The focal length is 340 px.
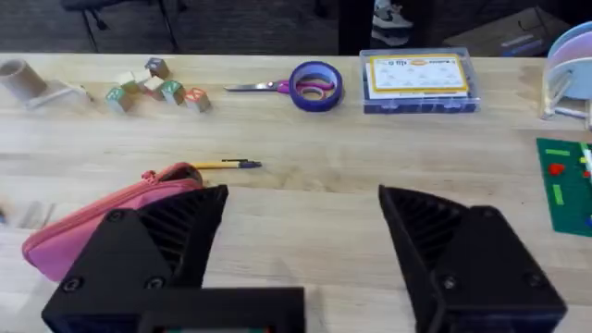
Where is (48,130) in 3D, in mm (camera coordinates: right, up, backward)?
(-469, 58, -631)

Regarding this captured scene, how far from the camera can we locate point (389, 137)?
567 mm

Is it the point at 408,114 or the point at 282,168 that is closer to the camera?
the point at 282,168

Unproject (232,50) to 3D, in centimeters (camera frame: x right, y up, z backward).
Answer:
(-43.6, 72.2, -219.2)

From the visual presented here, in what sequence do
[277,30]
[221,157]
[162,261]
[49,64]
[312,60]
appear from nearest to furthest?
[162,261]
[221,157]
[312,60]
[49,64]
[277,30]

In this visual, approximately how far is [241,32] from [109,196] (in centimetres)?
206.7

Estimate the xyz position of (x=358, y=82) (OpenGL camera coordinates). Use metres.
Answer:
(0.111, 0.150, -0.643)

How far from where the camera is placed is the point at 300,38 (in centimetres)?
220.2

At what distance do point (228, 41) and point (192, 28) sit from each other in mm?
322

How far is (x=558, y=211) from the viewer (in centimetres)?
47.3

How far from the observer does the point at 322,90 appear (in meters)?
0.630

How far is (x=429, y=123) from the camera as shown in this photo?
577mm

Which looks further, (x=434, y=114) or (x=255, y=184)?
(x=434, y=114)

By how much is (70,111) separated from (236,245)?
0.452 m

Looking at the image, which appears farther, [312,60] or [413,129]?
[312,60]

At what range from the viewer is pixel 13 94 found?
69.0 cm

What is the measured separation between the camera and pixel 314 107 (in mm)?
599

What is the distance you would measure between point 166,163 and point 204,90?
174mm

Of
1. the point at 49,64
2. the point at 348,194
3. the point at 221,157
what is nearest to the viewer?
the point at 348,194

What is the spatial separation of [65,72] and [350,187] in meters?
0.656

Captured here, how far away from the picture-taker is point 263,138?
585mm

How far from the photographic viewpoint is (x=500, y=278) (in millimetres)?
106

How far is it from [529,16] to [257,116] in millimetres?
1878
